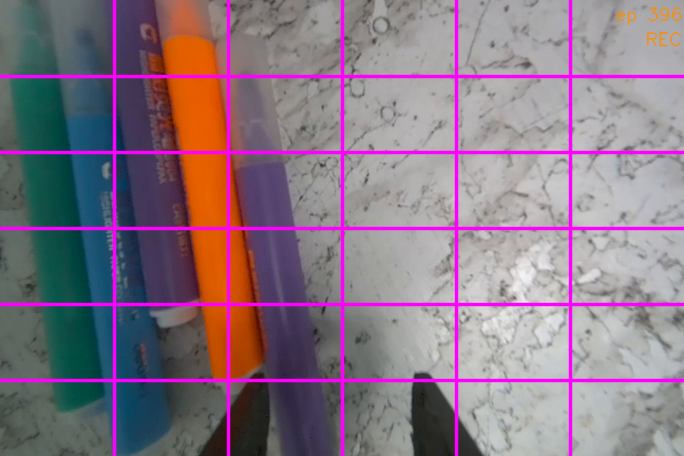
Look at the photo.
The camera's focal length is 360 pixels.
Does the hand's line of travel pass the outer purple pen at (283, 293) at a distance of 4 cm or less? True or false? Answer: True.
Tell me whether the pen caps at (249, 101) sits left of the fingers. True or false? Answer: True.
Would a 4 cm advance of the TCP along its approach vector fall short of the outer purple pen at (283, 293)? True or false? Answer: False.
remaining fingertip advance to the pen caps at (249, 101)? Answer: 5.0 cm.
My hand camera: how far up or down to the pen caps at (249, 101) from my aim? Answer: 6.0 cm up.
